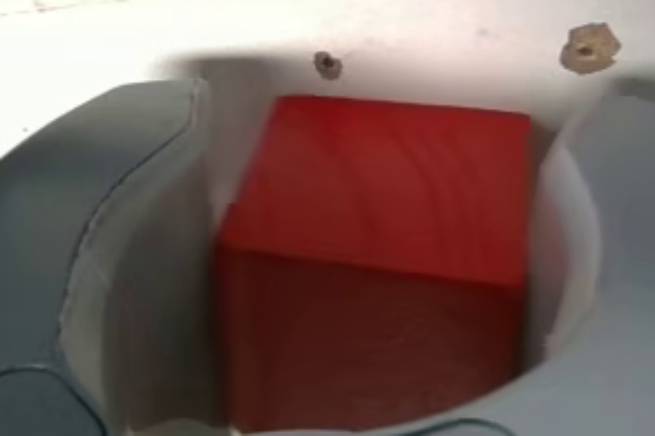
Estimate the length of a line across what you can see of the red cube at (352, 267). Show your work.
Actual size ≈ 3.9 cm
Edges: (215, 260), (523, 276)
Size in the image = sqrt((523 - 215)^2 + (276 - 260)^2) = 308 px
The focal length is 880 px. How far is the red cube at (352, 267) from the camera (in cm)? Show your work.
Depth = focal length * actual size / size in the image = 880 * 3.9 / 308 = 11.1 cm
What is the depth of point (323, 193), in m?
0.122
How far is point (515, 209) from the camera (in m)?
0.115
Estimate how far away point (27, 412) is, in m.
0.072
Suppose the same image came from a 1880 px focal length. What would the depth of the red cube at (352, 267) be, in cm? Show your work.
Depth = focal length * actual size / size in the image = 1880 * 3.9 / 308 = 23.8 cm
